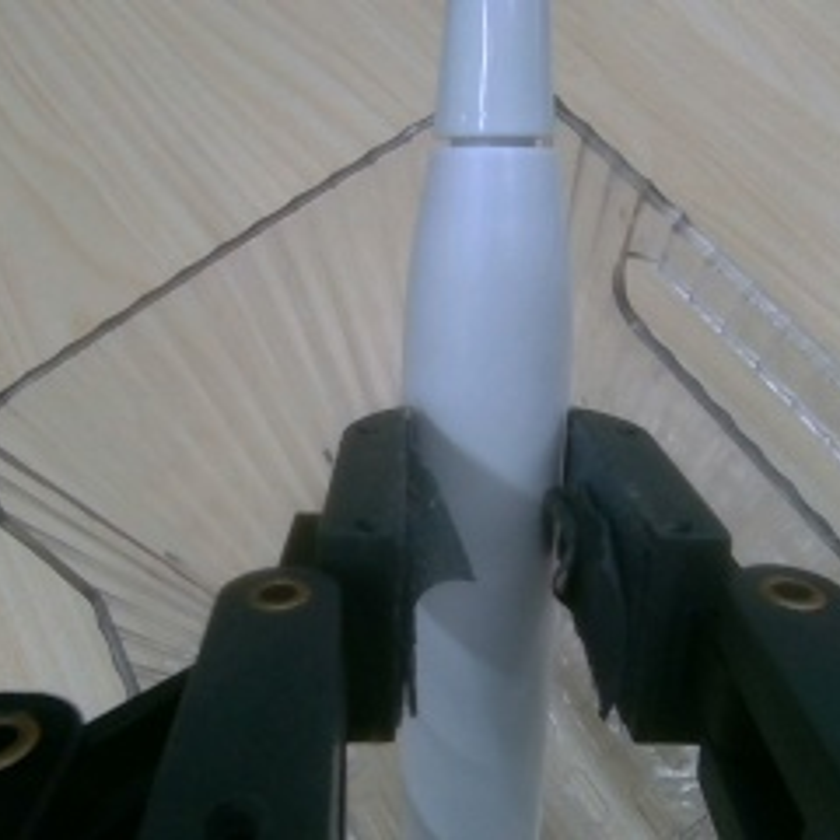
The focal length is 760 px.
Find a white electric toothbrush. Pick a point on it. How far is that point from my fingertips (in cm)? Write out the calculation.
Where the fingertips would meet: at (478, 464), depth ≈ 11.2 cm
White electric toothbrush: at (484, 383), depth ≈ 8.4 cm
Ahead = object depth - fingertip depth = 8.4 - 11.2 = -2.8 cm
Right of the fingertips ≈ -0.2 cm
Down from the fingertips ≈ -1.1 cm
Straight-line distance = sqrt(ahead^2 + right^2 + down^2) = sqrt((-2.8)^2 + (-0.2)^2 + (-1.1)^2) = 3.0 cm
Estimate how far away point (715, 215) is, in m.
0.24
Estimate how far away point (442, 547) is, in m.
0.09
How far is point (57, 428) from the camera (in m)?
0.22
